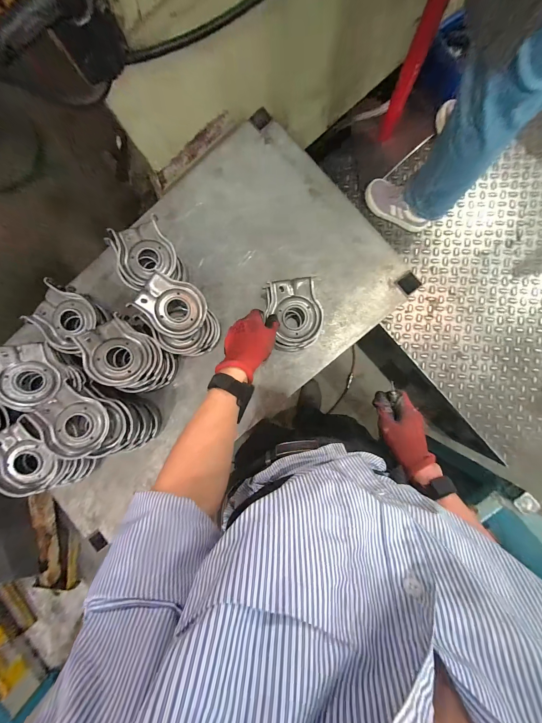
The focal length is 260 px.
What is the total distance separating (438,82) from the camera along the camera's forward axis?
848 millimetres

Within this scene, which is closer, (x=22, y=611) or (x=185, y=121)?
(x=185, y=121)

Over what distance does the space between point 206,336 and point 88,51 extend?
0.406 m

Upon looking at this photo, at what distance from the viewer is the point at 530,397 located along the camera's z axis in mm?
919

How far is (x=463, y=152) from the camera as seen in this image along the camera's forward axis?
0.596 m

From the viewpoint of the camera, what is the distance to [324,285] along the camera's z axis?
1.791ft

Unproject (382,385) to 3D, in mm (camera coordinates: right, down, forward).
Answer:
(509, 108, 1199)

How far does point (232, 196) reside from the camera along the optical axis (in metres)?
0.554

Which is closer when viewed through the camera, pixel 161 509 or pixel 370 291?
pixel 161 509

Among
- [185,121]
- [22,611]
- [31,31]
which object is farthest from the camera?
[22,611]

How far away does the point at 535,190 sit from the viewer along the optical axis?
36.06 inches

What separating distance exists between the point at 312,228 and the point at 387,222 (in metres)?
0.576

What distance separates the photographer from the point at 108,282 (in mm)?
606

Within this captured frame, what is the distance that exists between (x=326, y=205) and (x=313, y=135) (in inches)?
20.26

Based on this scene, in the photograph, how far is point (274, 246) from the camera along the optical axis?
56.4 centimetres

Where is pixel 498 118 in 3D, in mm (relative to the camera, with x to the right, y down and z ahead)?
(448, -478, 519)

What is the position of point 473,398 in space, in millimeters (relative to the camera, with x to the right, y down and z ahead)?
(719, 132, 936)

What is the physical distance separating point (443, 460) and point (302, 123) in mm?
1041

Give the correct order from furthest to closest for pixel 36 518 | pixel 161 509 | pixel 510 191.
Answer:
pixel 36 518 → pixel 510 191 → pixel 161 509

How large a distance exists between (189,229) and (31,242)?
0.804 meters

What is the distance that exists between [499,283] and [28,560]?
2302mm

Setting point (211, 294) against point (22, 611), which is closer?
point (211, 294)

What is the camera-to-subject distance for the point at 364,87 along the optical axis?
0.808 m
